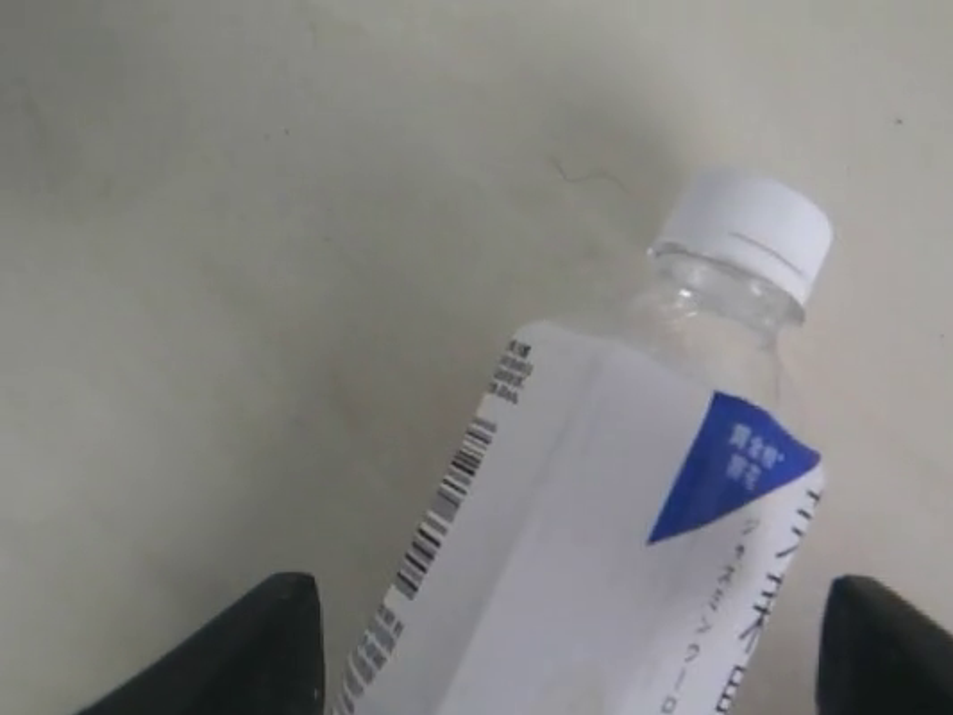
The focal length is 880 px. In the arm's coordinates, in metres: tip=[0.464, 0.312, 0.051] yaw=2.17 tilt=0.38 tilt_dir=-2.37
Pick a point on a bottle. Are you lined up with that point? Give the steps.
Bottle: at (546, 669)
Where the gripper would land: (584, 616)
Offset right in the image ≈ -0.006 m
Offset up in the image ≈ -0.008 m
Image right, in the arm's axes = (cos(yaw), sin(yaw)) = (cos(2.17), sin(2.17)) = (-0.564, 0.826)
Image up, in the arm's axes = (-sin(yaw), cos(yaw)) = (-0.826, -0.564)
Move = offset right × image right + offset up × image up = -0.006 × (-0.564, 0.826) + (-0.008) × (-0.826, -0.564) = (0.010, 0.000) m
New position = tip + move = (0.464, 0.312) + (0.010, 0.000) = (0.474, 0.312) m
Distance to move = √(0.010² + 0.000²) = 0.010 m
Lined up (within 0.02 m)? 0.010 < 0.02, so yes
